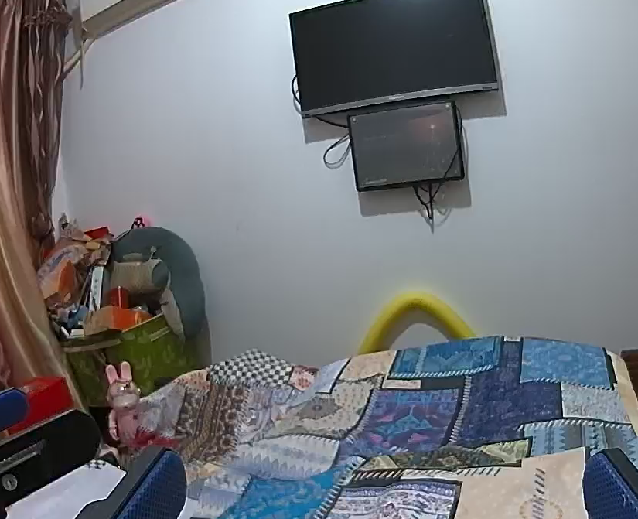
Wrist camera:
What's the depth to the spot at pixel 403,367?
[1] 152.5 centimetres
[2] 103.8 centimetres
[2] 103.8 centimetres
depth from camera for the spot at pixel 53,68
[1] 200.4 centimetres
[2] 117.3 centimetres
[1] 200.4 centimetres
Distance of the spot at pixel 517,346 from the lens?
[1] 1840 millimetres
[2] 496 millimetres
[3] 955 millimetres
[3] 955 millimetres
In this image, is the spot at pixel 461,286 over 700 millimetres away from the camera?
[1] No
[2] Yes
[2] Yes
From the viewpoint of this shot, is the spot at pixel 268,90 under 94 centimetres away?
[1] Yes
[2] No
[2] No
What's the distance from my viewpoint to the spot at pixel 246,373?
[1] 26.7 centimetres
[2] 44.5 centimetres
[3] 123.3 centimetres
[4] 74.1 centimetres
[3] 123.3 centimetres
